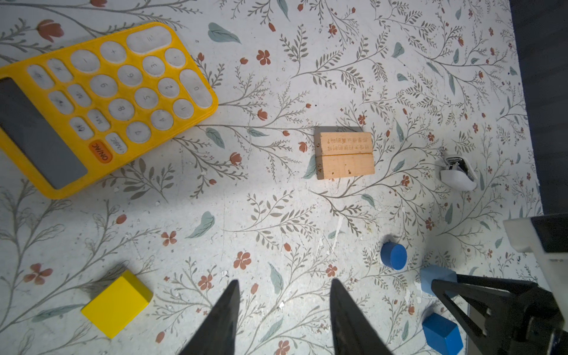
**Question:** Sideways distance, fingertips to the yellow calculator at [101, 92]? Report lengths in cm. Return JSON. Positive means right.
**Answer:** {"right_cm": -13.7}

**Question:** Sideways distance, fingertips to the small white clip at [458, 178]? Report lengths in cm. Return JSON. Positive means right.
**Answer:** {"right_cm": 26.0}

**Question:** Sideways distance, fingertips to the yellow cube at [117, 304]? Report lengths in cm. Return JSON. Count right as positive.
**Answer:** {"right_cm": -12.2}

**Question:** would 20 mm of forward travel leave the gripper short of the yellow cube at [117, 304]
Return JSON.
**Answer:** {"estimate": true}

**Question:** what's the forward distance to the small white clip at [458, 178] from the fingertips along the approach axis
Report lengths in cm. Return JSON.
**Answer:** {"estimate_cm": 19.8}

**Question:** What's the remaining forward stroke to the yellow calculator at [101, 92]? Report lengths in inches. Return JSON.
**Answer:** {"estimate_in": 4.0}

